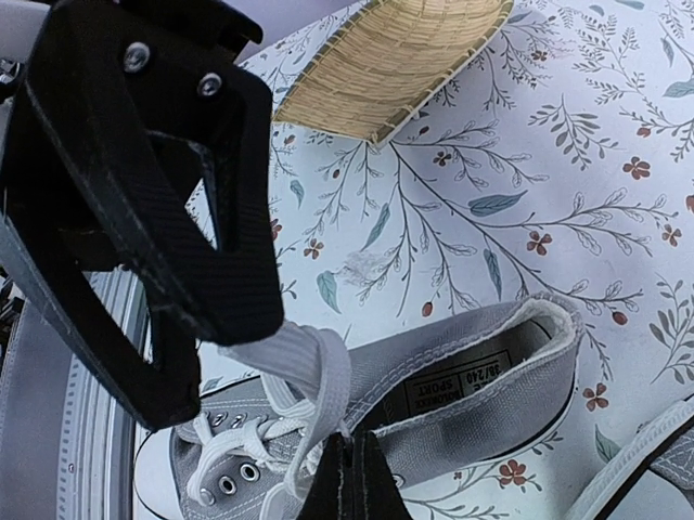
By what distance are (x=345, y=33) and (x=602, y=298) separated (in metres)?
0.316

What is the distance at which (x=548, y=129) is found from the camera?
0.660 feet

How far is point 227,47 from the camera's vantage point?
0.336 feet

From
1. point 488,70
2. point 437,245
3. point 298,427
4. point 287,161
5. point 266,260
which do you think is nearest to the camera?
point 266,260

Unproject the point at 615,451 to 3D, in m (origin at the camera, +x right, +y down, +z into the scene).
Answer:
(0.114, 0.083, 0.115)

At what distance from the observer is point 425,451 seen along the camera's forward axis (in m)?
0.111

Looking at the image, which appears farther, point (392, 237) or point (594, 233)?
point (392, 237)

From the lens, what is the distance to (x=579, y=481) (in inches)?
4.58

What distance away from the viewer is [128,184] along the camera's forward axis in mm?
49

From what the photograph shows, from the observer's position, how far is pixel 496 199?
19.9cm

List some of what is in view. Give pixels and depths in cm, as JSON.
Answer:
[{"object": "woven tray", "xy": [396, 53], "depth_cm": 29.7}]

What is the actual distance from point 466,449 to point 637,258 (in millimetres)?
127

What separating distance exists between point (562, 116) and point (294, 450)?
238 mm

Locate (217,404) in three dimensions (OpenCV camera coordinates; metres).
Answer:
(-0.067, 0.075, 0.171)

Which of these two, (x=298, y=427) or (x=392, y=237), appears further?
(x=392, y=237)

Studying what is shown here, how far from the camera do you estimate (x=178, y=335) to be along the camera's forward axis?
0.283 feet

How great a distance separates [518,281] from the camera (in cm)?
17.2

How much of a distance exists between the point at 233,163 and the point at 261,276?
0.104ft
